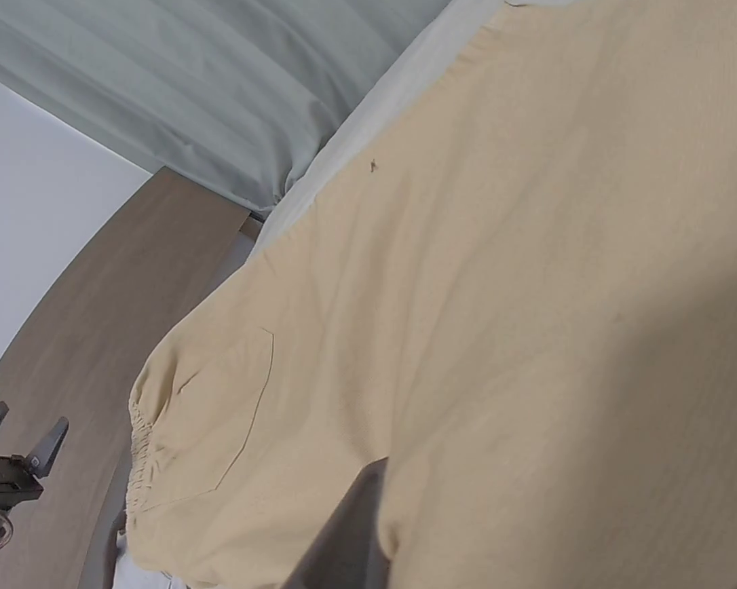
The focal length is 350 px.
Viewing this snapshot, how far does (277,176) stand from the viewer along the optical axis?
122.0cm

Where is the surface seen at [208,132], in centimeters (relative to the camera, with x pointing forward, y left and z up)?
(112.4, 57.5, 56.4)

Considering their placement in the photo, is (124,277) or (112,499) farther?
(124,277)

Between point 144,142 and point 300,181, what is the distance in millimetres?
650

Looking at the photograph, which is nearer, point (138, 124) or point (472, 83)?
point (472, 83)

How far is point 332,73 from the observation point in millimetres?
958

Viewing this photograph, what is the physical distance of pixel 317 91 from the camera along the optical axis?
0.985 meters

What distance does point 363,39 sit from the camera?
867 millimetres

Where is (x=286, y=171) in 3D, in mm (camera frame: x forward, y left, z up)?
(1214, 299, 439)

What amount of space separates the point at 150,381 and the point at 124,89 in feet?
4.075

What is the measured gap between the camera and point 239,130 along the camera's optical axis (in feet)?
3.649

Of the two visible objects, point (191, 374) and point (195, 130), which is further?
point (195, 130)

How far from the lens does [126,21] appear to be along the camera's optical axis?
2.699 feet

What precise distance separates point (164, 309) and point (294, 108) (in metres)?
0.730

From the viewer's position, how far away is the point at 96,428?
713 millimetres

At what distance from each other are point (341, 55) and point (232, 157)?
541 millimetres

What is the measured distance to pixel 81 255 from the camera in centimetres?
89.3

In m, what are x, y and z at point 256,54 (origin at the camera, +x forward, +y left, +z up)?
(0.897, 0.347, 0.705)

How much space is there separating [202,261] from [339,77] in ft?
2.400

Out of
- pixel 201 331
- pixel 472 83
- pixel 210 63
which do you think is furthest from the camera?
pixel 210 63

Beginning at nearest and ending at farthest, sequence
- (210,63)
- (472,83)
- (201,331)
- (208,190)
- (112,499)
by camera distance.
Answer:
(472,83) < (201,331) < (112,499) < (210,63) < (208,190)

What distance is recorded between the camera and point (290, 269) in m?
0.241

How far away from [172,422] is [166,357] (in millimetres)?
61
